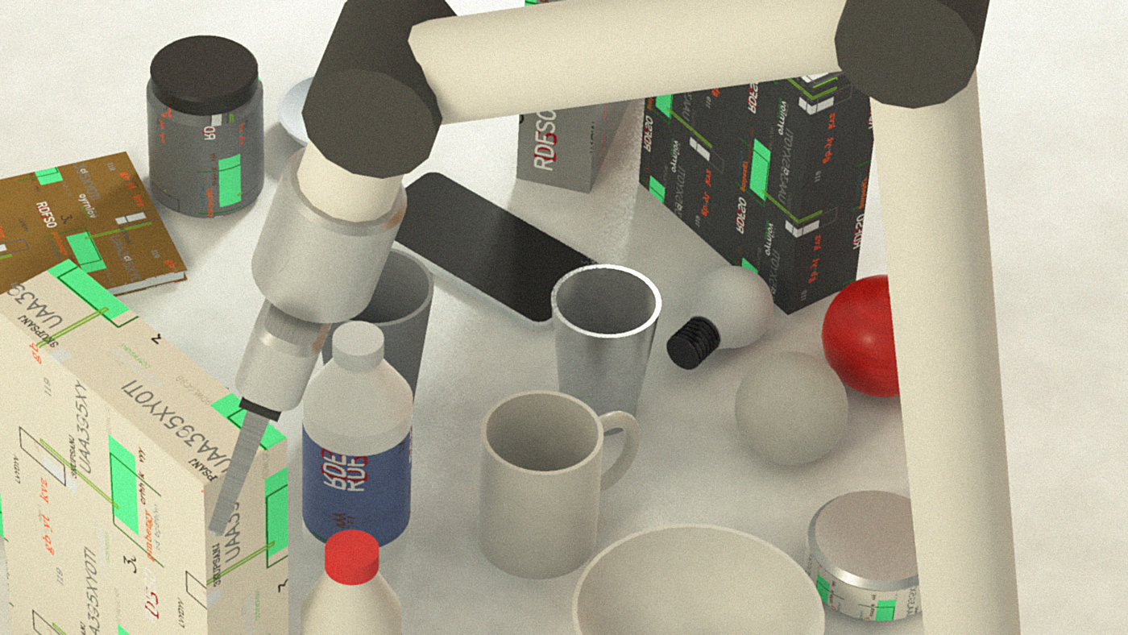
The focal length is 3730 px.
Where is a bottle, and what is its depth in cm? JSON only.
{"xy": [357, 445], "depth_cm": 219.0}
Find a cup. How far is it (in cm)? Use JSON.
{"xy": [604, 336], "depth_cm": 228.6}
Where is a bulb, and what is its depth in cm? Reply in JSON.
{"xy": [722, 315], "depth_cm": 238.4}
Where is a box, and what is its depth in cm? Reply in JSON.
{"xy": [768, 176], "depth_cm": 240.3}
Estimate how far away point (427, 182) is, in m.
2.521
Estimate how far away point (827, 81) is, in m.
2.327
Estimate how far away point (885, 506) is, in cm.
226.9
